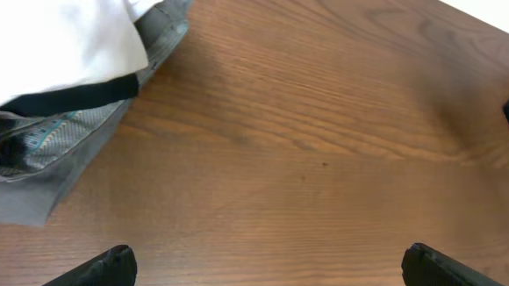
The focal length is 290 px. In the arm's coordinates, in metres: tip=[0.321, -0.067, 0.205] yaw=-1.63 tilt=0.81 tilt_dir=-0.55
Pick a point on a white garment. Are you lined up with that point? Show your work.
White garment: pixel (67, 42)
Going straight down, the gripper lands at: (170, 236)
Gap right in the picture ≈ -0.086 m
Gap up in the picture ≈ 0.110 m
Picture right, in the arm's axes = (cos(yaw), sin(yaw)) = (cos(-1.63), sin(-1.63)) = (-0.059, -0.998)
Picture up, in the arm's axes = (-sin(yaw), cos(yaw)) = (0.998, -0.059)
Move = gap right × picture right + gap up × picture up = -0.086 × (-0.059, -0.998) + 0.110 × (0.998, -0.059) = (0.115, 0.079) m
Target = tip + move = (0.321, -0.067) + (0.115, 0.079) = (0.436, 0.012) m
Length of the move = √(0.115² + 0.079²) = 0.140 m
Lined up (within 0.02 m)? 0.140 ≥ 0.02, so no
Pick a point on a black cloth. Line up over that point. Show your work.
Black cloth: pixel (84, 96)
Going straight down, the gripper lands at: (170, 236)
Gap right in the picture ≈ -0.080 m
Gap up in the picture ≈ 0.096 m
Picture right, in the arm's axes = (cos(yaw), sin(yaw)) = (cos(-1.63), sin(-1.63)) = (-0.059, -0.998)
Picture up, in the arm's axes = (-sin(yaw), cos(yaw)) = (0.998, -0.059)
Move = gap right × picture right + gap up × picture up = -0.080 × (-0.059, -0.998) + 0.096 × (0.998, -0.059) = (0.101, 0.074) m
Target = tip + move = (0.321, -0.067) + (0.101, 0.074) = (0.422, 0.007) m
Length of the move = √(0.101² + 0.074²) = 0.125 m
Lined up to begin with (within 0.02 m)? 0.125 ≥ 0.02, so no
